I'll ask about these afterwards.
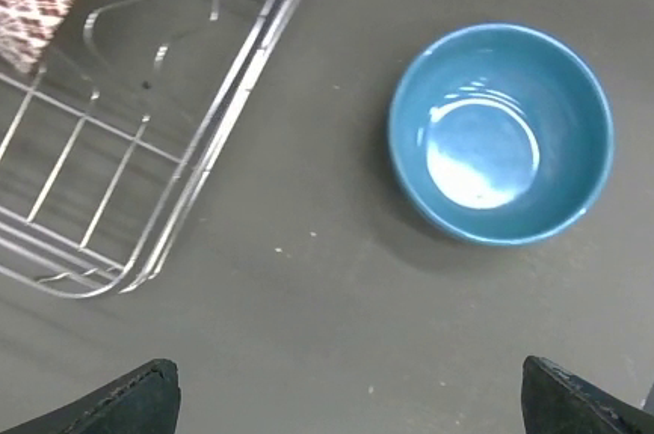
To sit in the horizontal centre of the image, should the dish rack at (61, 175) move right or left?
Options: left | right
right

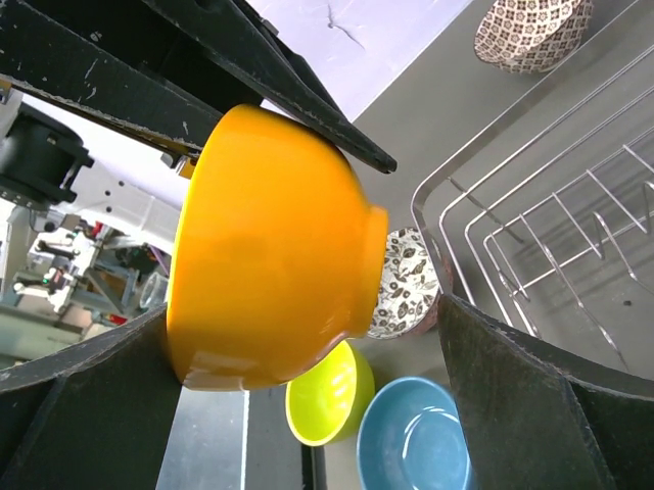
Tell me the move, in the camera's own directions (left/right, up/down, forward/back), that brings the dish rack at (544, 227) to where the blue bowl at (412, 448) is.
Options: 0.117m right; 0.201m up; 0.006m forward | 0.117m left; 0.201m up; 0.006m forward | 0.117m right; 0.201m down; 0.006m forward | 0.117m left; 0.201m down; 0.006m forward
0.117m left; 0.201m down; 0.006m forward

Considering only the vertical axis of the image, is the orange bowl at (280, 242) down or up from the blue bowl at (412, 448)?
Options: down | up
up

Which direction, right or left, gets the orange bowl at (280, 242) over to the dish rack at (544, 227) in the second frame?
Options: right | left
right

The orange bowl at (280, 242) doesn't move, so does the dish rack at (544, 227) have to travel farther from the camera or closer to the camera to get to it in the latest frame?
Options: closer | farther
closer

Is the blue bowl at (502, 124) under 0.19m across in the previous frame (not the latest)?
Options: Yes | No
Yes

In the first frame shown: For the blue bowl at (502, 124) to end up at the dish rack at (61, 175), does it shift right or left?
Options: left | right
left

